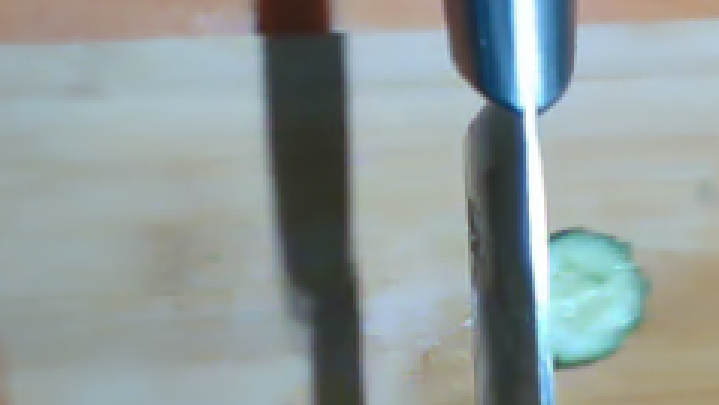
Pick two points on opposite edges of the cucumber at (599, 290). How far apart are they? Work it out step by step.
Physical size ≈ 3.5 cm
Opposite edges: (599, 234), (599, 358)
Apparent size = 358 - 234 = 124 px
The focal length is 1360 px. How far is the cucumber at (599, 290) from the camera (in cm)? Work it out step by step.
Depth = focal length × physical size / apparent size = 1360 × 3.5 / 124 = 38.4 cm
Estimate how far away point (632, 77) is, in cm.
40.4
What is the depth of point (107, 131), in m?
0.39
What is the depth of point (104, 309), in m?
0.39
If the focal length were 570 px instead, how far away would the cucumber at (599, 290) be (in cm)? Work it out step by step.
Depth = focal length × physical size / apparent size = 570 × 3.5 / 124 = 16.1 cm
